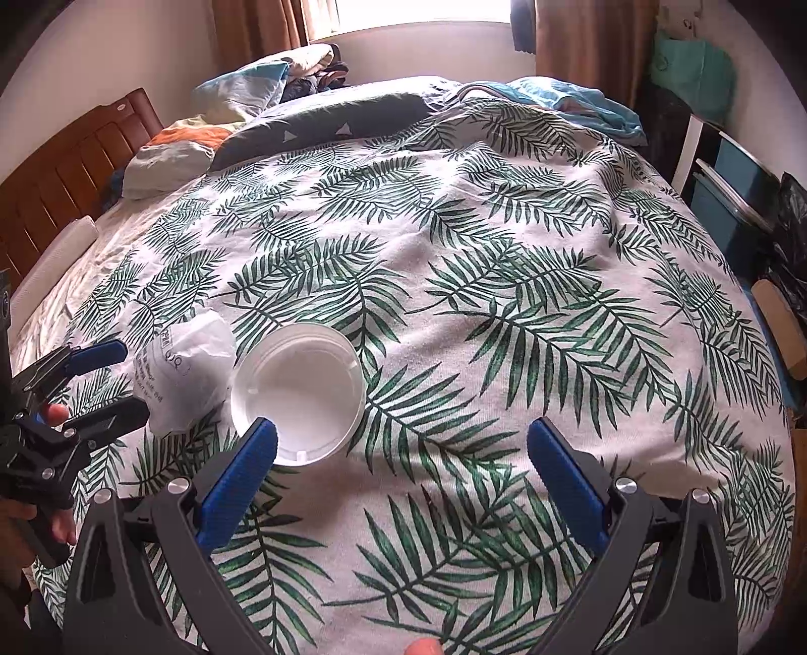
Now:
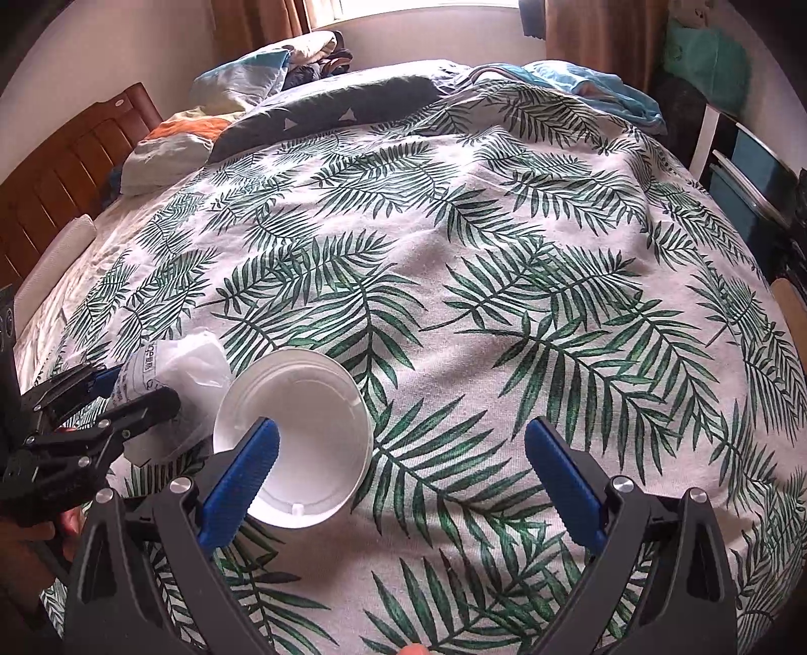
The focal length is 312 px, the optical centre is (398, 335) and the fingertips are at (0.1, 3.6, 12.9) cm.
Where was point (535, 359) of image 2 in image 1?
[500, 334]
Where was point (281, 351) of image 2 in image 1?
[289, 327]
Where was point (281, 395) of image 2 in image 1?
[289, 364]
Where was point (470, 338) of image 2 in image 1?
[446, 318]
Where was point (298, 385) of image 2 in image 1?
[304, 355]
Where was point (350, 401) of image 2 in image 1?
[348, 364]
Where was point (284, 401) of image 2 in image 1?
[291, 369]
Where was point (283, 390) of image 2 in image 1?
[290, 360]
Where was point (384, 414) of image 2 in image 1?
[375, 377]
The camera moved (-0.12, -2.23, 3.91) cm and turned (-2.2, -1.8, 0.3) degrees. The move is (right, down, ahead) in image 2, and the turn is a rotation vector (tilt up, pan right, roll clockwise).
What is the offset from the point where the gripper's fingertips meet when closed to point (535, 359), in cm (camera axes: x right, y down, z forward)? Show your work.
Match in image 1: (500, 334)
Lens distortion: small
Corrected for the turn = (500, 334) rotated by (2.2, 1.8, -0.3) degrees = (511, 321)
Parallax in y = 321 − 359 = -38 px
Pixels from centre = 321 − 335 = -14 px
Depth = (focal length × move down − pixels from centre × move ahead) / parallax = (312 × (-2.23) − (-14) × 3.91) / (-38) = (-695.76 − (-54.74)) / (-38) = -641.02 / (-38) = 16.9 cm
Right of the camera ≈ 8.0 cm
Down from the camera ≈ 1.4 cm
From the fingertips = (right, down, depth) − fingertips = (8.0, 1.4, 16.9) − (0.1, 3.6, 12.9) = (7.9, -2.2, 4.0) cm
Between the fingers? no
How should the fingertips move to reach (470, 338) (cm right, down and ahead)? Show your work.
Match in image 1: (446, 318)
Lens distortion: small
Corrected for the turn = (446, 318) rotated by (2.2, 1.8, -0.3) degrees = (456, 306)
Parallax in y = 306 − 338 = -32 px
Pixels from centre = 306 − 335 = -29 px
Depth = (focal length × move down − pixels from centre × move ahead) / parallax = (312 × (-2.23) − (-29) × 3.91) / (-32) = (-695.76 − (-113.39)) / (-32) = -582.37 / (-32) = 18.2 cm
Right of the camera = (x − centre x) × depth / focal length = (470 − 398) × 18.2 / 312 = 4.2 cm
Down from the camera = (y − centre y) × depth / focal length = (338 − 335) × 18.2 / 312 = 0.2 cm
From the fingertips = (right, down, depth) − fingertips = (4.2, 0.2, 18.2) − (0.1, 3.6, 12.9) = (4.1, -3.4, 5.3) cm
Between the fingers? no
